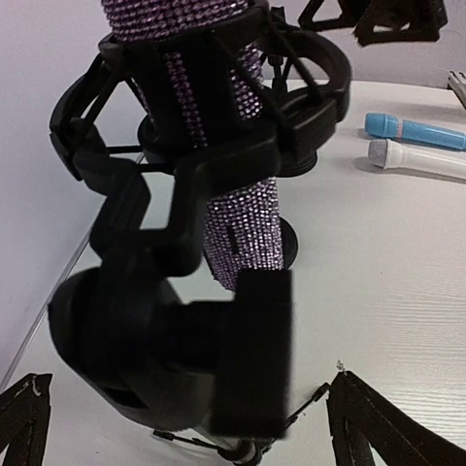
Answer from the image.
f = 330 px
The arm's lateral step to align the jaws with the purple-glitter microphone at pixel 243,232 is 0.021 m right.
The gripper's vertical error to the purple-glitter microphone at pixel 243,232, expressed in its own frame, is 0.031 m up.
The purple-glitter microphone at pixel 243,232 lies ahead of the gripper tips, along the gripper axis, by 0.053 m.
